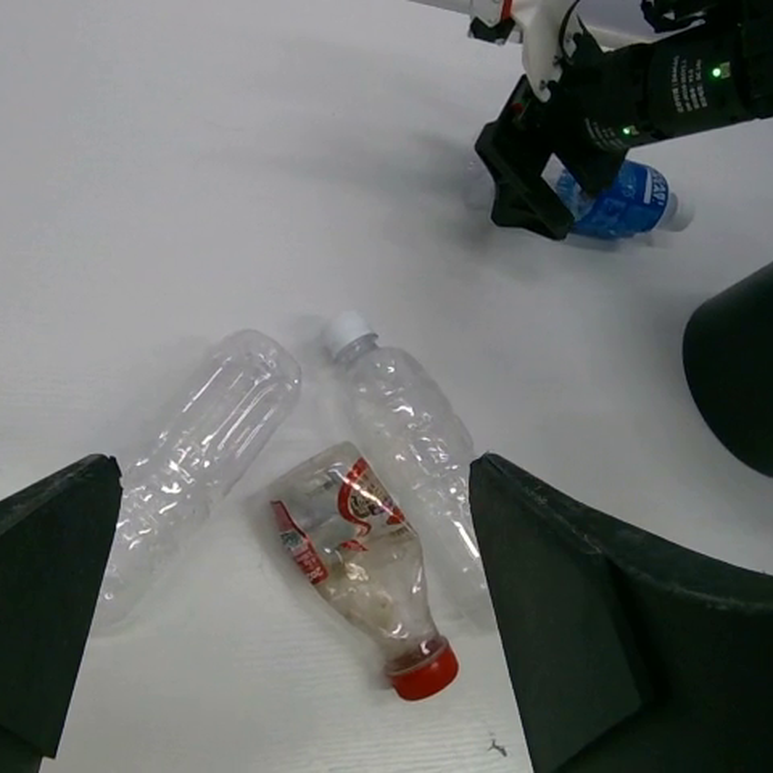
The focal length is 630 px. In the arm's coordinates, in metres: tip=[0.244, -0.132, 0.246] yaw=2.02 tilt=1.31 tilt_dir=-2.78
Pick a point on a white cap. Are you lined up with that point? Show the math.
White cap: pixel (350, 326)
Where the gripper would land if lowered straight down: (185, 581)
Error right in the picture ≈ 0.087 m
Error up in the picture ≈ 0.156 m
Picture right, in the arm's axes = (cos(yaw), sin(yaw)) = (cos(2.02), sin(2.02)) = (-0.434, 0.901)
Picture up, in the arm's axes = (-sin(yaw), cos(yaw)) = (-0.901, -0.434)
Move = error right · picture right + error up · picture up = 0.087 · (-0.434, 0.901) + 0.156 · (-0.901, -0.434) = (-0.178, 0.011) m
New position = tip + move = (0.244, -0.132) + (-0.178, 0.011) = (0.066, -0.121) m
Length of the move = √((-0.178)² + 0.011²) = 0.178 m
Lined up (within 0.02 m)? 0.178 ≥ 0.02, so no
